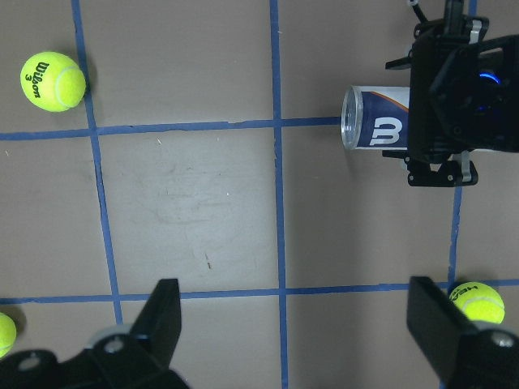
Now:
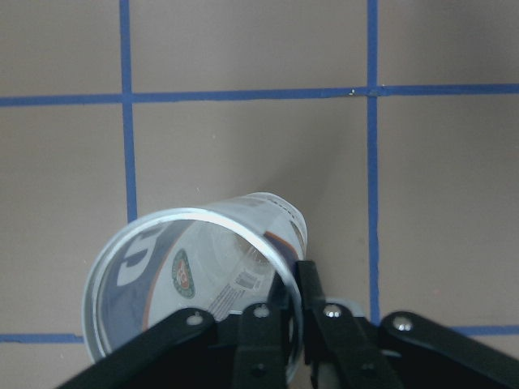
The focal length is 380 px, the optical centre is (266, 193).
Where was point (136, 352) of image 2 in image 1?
on the gripper
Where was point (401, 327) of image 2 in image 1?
on the gripper
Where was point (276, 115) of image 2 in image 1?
out of view
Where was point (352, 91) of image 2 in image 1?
out of view
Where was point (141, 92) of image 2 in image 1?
out of view
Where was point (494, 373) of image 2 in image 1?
on the gripper
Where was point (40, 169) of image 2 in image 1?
out of view
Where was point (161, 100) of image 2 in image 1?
out of view
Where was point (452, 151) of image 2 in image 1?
out of view
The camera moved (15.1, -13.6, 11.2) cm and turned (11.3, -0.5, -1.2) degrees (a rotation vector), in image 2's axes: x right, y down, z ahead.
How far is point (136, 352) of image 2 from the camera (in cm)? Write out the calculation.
Match in image 1: it moves with the camera, so can't triangulate
Estimated depth ≈ 9.6 cm
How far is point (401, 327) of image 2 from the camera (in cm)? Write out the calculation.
Match in image 1: it moves with the camera, so can't triangulate
Estimated depth ≈ 10.8 cm
